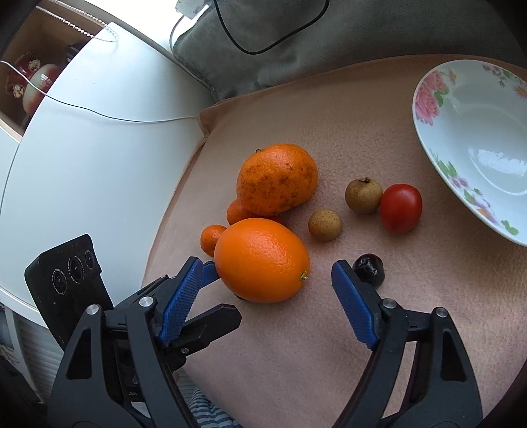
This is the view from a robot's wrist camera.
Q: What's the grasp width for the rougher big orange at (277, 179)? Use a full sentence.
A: The rougher big orange at (277, 179) is roughly 0.070 m across.
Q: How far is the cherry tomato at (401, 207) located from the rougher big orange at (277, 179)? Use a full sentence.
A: From the cherry tomato to the rougher big orange at (277, 179) it is 0.089 m.
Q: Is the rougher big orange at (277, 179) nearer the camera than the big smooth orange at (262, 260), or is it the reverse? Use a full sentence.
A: Out of the rougher big orange at (277, 179) and the big smooth orange at (262, 260), closest to the camera is the big smooth orange.
